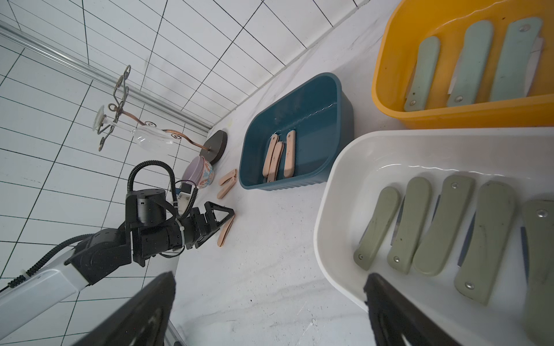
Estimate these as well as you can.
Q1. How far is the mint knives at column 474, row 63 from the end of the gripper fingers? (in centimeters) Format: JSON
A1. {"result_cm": 29.4}

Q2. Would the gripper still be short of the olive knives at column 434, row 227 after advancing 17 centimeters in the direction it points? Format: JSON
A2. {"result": false}

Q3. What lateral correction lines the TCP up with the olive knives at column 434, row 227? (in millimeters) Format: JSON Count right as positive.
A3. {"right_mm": 166}

